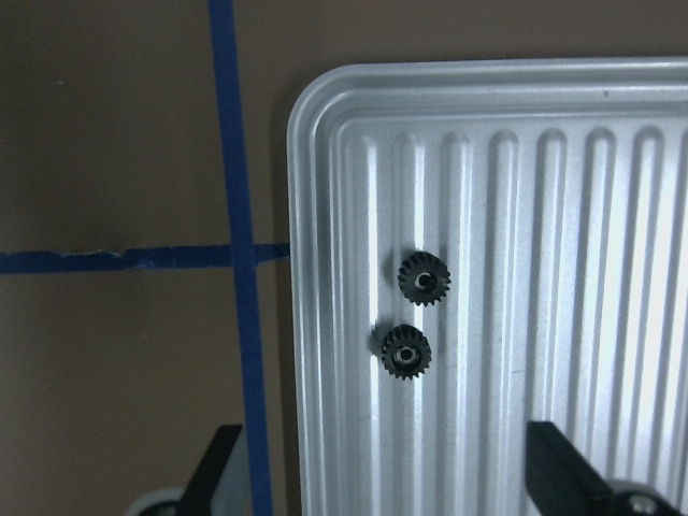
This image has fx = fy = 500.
For the log: distance between the spot at [128, 244] and the ribbed metal tray located at [323, 215]? Answer in a sentence.
Answer:
Measured in 3D, the distance from the spot at [128, 244] to the ribbed metal tray located at [323, 215] is 88 mm.
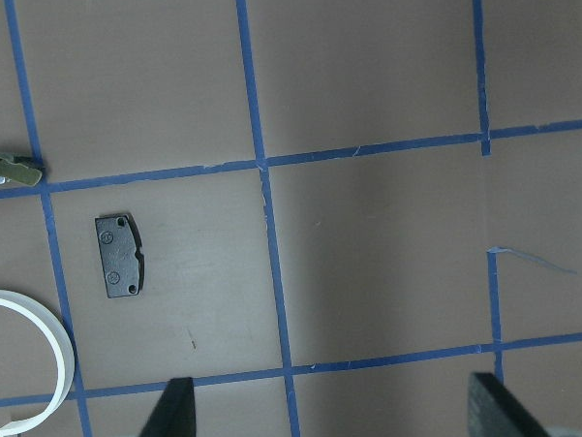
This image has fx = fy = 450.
For the log: distance between the spot at [378, 51] and the spot at [54, 338]? Answer in a sentence.
Answer:
Measured in 3D, the distance from the spot at [378, 51] to the spot at [54, 338] is 462 mm.
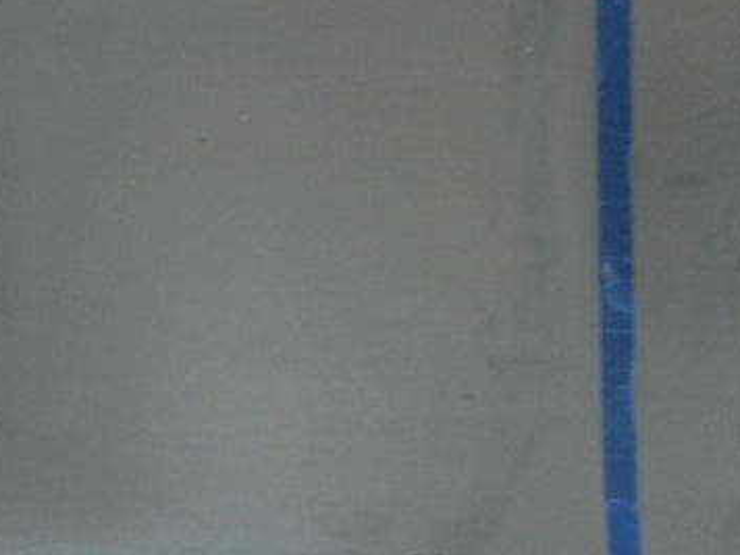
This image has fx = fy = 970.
For the log: distance between the spot at [583, 25] and the spot at [445, 192]? Answer in a sentence.
Answer:
Measured in 3D, the distance from the spot at [583, 25] to the spot at [445, 192] is 61 mm.
